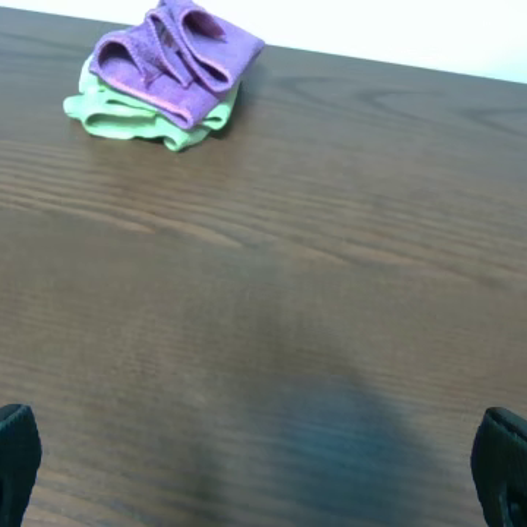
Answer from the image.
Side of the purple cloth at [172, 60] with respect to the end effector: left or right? left
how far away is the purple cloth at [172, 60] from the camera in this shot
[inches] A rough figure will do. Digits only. 14
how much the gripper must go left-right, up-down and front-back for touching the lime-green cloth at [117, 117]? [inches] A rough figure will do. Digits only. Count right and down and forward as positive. [-4, 0, 13]
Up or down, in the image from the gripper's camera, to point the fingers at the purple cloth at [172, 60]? up
